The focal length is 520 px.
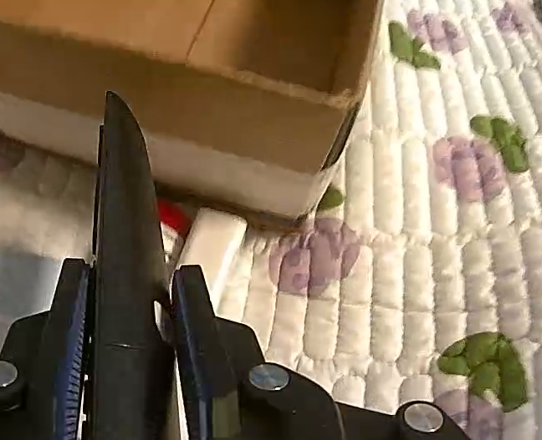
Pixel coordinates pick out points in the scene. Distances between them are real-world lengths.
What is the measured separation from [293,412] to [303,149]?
116 millimetres

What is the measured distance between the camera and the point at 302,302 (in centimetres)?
23.3

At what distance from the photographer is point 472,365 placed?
19.8cm

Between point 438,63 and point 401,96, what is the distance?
0.04 meters

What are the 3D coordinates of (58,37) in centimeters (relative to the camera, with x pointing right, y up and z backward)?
(-6.8, 6.0, -15.2)

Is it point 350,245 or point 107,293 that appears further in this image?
point 350,245

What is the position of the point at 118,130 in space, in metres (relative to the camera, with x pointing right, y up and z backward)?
(-0.044, 0.026, -0.144)

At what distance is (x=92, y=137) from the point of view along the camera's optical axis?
20.2 cm

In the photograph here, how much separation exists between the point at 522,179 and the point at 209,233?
16.3 centimetres

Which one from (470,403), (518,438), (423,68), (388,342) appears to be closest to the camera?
(518,438)

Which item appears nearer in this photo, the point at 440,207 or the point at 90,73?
the point at 90,73

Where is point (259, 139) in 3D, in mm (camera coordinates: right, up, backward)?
(-4, 28, -177)

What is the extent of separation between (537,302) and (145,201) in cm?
16.8

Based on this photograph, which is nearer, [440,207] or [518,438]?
[518,438]

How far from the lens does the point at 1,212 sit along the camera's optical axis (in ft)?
0.77

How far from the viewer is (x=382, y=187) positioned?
0.26m

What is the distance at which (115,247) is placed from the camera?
111mm

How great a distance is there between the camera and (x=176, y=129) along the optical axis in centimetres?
18.3

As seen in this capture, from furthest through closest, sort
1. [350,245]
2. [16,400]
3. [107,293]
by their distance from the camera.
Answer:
[350,245], [107,293], [16,400]

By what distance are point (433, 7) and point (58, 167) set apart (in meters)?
0.28

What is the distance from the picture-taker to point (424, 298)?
225 millimetres

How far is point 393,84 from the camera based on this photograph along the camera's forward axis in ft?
0.96

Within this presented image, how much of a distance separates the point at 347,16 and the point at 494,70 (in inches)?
4.10
